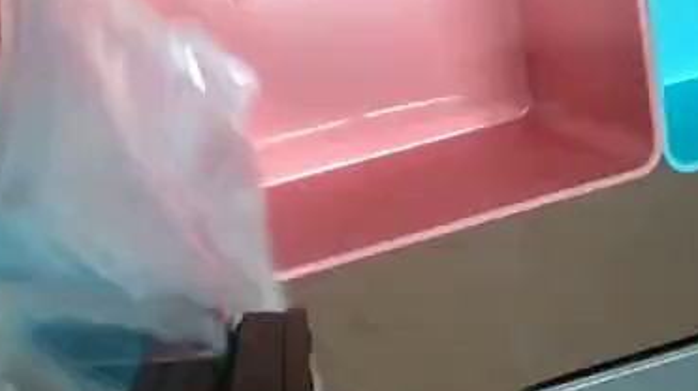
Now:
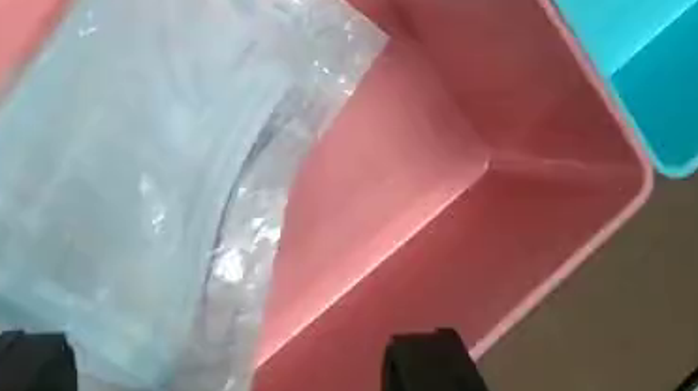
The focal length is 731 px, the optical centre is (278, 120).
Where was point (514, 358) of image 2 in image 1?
[476, 277]
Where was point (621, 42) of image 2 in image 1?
[688, 62]
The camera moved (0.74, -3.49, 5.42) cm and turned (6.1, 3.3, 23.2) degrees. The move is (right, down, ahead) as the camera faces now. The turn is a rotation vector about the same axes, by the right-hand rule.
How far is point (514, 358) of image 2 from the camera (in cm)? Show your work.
Same point in image 1: (476, 277)
Lens distortion: small
With the camera's turn undone = (476, 277) rotated by (-6.1, -3.3, -23.2) degrees = (498, 271)
Disparity in y = 271 - 358 = -87 px
Pixels from centre = 271 - 120 = 151 px
Depth = (focal length × move down - pixels from centre × move ahead) / disparity = (731 × (-3.49) - 151 × 5.42) / (-87) = (-2551.19 - 818.42) / (-87) = -3369.61 / (-87) = 38.7 cm
